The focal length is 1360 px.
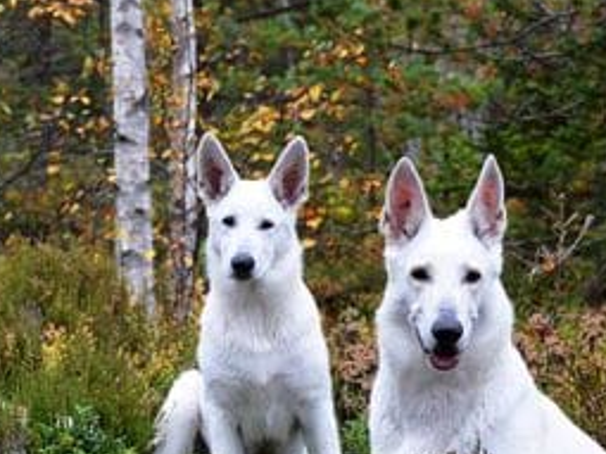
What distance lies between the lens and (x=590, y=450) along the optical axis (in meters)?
5.08

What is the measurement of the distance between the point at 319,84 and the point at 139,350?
2884 mm

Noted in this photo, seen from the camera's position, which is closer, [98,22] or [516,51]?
[516,51]

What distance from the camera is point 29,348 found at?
295 inches

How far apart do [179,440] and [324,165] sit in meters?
10.1

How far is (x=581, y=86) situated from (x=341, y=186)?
2.12 m

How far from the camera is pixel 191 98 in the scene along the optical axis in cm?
1013

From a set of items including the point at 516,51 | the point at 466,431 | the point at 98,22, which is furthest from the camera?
the point at 98,22

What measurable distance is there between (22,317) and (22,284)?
64cm

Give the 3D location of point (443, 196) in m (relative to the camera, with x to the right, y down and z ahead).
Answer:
(1.05, -0.23, 10.21)

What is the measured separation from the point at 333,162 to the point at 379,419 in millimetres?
11411

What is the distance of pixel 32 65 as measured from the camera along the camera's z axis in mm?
19767

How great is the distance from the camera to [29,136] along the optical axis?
1450 cm

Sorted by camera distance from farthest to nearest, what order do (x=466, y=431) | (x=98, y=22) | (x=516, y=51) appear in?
(x=98, y=22) > (x=516, y=51) > (x=466, y=431)

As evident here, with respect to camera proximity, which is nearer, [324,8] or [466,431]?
[466,431]

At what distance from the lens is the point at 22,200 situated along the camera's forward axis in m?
18.5

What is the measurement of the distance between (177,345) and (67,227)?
8709mm

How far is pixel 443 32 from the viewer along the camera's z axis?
1082 cm

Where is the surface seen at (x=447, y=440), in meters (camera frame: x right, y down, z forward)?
(0.54, 0.80, 5.03)

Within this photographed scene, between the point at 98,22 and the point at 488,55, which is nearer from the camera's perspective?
the point at 488,55

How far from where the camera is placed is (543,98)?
10.6 m

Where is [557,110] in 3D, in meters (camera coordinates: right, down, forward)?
(1.92, -0.88, 10.38)

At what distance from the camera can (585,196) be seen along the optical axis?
38.8ft
